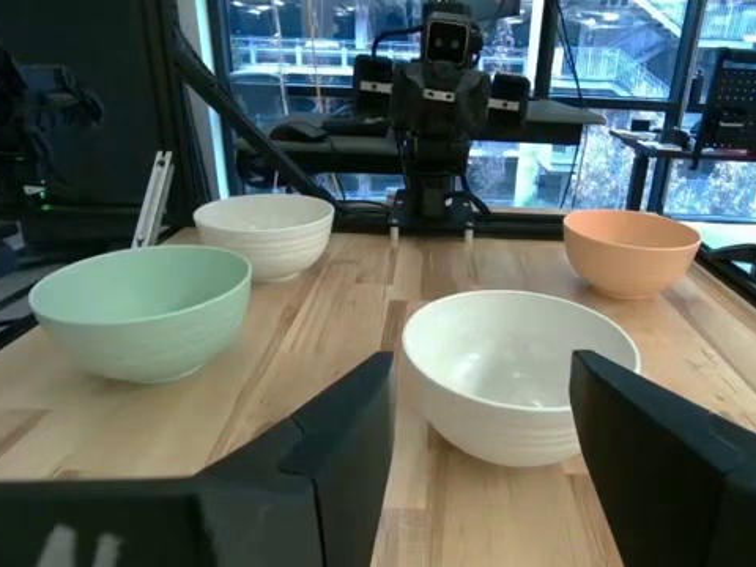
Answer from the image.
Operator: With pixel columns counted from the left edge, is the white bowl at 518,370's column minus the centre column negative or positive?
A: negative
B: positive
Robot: B
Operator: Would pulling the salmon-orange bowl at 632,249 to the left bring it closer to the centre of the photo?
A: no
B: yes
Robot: B
